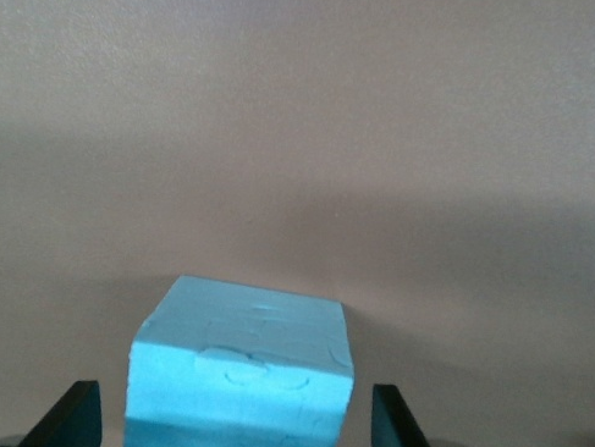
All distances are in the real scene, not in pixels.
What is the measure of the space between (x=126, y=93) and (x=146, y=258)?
62 millimetres

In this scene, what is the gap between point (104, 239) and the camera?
0.18m

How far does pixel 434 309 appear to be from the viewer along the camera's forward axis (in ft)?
0.59

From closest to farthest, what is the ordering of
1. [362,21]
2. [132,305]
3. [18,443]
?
[18,443] < [362,21] < [132,305]

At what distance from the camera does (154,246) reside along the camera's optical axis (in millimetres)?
178

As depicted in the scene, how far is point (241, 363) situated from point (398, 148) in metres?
0.09

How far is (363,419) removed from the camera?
0.19 m

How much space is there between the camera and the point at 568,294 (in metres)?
0.18

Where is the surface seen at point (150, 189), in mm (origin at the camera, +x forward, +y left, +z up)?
(174, 55, 13)

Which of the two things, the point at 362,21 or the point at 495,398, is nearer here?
the point at 362,21

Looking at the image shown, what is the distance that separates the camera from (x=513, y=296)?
17.7cm

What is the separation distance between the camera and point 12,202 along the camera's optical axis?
176 millimetres

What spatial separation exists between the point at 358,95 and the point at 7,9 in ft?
0.42

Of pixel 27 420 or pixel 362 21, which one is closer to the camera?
pixel 362 21

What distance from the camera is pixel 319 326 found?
15.4 cm

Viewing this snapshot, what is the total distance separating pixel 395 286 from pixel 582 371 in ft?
0.26

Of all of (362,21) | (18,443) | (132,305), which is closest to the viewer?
(18,443)

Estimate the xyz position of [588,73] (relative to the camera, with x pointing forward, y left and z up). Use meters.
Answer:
(0.162, -0.097, 0.050)

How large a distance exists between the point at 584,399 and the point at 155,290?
0.555 ft

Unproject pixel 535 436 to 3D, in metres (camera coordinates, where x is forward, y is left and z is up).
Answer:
(0.188, -0.093, -0.083)

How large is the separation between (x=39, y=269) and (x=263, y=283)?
0.292 feet

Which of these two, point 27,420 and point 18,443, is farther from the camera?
point 27,420

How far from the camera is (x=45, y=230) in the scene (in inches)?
7.01
